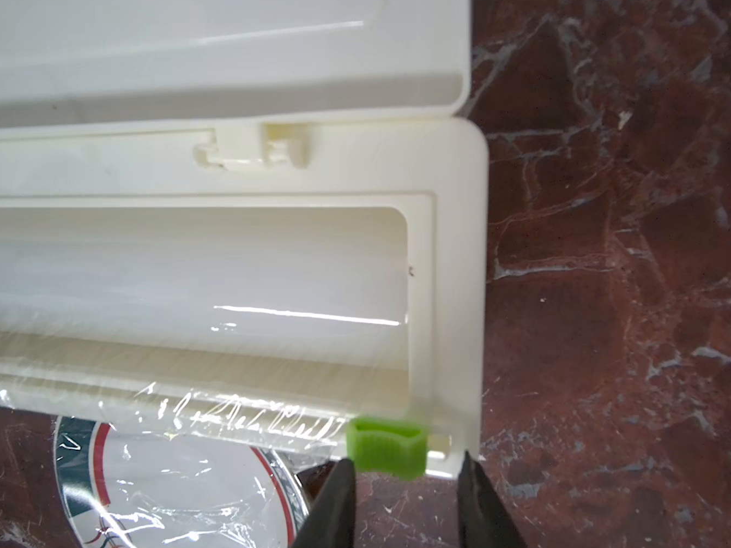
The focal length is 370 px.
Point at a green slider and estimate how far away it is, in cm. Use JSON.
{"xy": [386, 445], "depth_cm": 9.8}
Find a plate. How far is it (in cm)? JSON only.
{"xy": [73, 462], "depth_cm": 23.7}
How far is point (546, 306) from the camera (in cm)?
16.6
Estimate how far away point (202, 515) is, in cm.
22.8
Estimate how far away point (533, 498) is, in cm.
18.5
